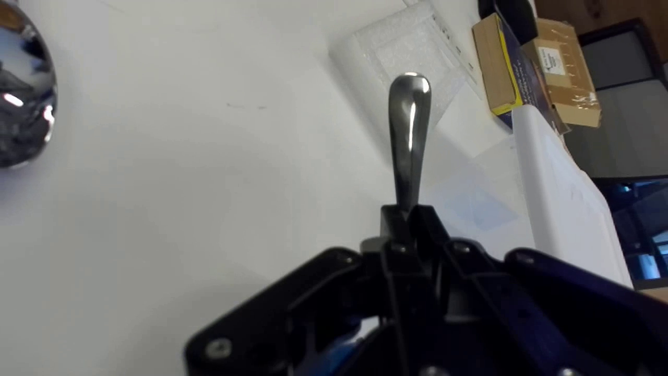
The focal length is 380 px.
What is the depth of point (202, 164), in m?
0.212
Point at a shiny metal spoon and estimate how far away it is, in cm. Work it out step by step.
Position in the image: (409, 89)
Edges: (390, 141), (424, 143)
Size in the image = √((424 − 390)² + (143 − 141)²) = 34 px
True size ≈ 1.6 cm
Distance from the camera = focal length × true size ÷ size in the image = 380 × 1.6 ÷ 34 = 17.9 cm
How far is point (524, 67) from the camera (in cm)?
74.3
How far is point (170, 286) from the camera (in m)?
0.180
